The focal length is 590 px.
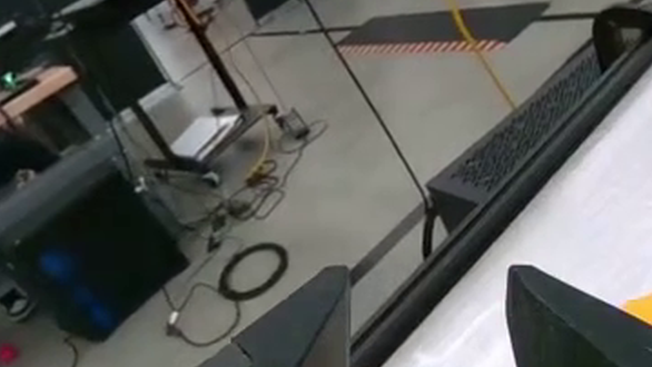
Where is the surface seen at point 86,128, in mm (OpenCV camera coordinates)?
(-980, -227, 2527)

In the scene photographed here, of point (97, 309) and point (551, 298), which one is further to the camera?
point (97, 309)

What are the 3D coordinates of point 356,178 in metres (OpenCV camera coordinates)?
(0.133, -0.018, 2.438)

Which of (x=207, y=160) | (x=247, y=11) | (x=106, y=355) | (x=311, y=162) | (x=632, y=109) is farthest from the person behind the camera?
(x=247, y=11)

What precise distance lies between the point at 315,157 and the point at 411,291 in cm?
239.3

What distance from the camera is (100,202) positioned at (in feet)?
7.445

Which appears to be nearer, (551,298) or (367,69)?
(551,298)

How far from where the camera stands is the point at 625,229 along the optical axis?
1.210ft

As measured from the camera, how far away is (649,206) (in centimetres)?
37.5

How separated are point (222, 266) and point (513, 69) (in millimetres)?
1530

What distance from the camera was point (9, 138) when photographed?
2457 millimetres

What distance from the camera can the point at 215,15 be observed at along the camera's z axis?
556.0 centimetres

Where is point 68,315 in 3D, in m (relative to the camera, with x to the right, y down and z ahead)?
(-0.955, 0.493, 2.275)

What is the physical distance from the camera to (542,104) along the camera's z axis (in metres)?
1.097

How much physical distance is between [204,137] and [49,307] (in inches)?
48.34

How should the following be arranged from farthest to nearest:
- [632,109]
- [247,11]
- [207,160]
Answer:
[247,11] > [207,160] > [632,109]

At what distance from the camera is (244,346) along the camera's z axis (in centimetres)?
7.4

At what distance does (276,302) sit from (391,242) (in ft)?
1.428

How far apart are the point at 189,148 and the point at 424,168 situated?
1412 millimetres

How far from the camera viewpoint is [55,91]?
234.6 centimetres

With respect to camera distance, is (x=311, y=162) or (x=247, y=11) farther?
(x=247, y=11)

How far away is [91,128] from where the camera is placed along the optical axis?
2.529 metres

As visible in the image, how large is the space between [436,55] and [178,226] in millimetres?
1583
